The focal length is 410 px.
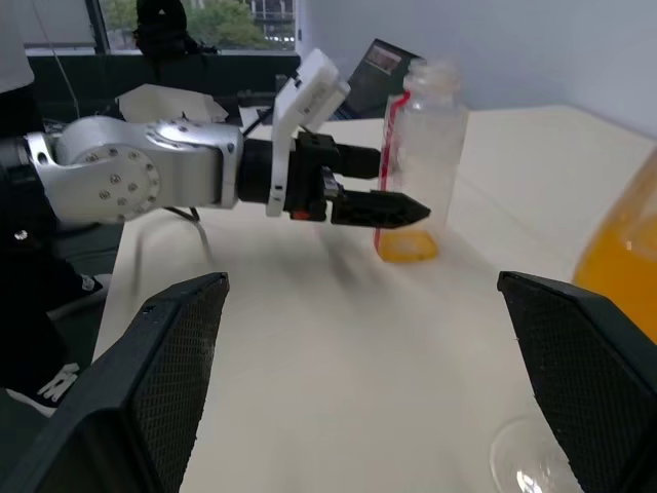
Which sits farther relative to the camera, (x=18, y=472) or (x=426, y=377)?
(x=426, y=377)

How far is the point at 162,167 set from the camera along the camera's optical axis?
0.271 m

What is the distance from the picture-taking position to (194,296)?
8.1cm

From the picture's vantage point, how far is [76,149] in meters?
0.251

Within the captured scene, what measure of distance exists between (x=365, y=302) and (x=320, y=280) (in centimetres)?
4.2

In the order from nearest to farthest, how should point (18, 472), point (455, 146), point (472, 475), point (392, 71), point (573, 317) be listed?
point (18, 472) → point (573, 317) → point (472, 475) → point (455, 146) → point (392, 71)

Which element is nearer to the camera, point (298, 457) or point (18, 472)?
point (18, 472)

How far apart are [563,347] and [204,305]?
0.072 metres

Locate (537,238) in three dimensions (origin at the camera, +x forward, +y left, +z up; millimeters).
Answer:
(388, -206, 7)

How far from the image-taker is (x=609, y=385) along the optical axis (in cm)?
6.4

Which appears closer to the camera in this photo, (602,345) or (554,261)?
(602,345)

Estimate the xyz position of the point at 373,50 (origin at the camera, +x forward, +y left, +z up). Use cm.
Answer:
(102.3, -12.6, 49.6)

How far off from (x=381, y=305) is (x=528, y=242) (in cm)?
17.4

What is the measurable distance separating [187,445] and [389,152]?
272mm

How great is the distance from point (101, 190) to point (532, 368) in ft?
0.869

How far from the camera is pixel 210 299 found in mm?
90

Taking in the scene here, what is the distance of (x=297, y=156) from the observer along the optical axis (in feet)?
0.954

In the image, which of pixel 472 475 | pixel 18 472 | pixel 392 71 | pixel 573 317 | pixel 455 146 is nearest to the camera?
pixel 18 472

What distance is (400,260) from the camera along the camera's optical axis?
1.159 ft

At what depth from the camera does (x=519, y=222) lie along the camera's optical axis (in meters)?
0.411

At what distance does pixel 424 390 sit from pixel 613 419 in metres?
0.196

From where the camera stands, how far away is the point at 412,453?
217 millimetres

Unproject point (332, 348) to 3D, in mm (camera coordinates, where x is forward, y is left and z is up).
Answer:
(275, -6, -69)
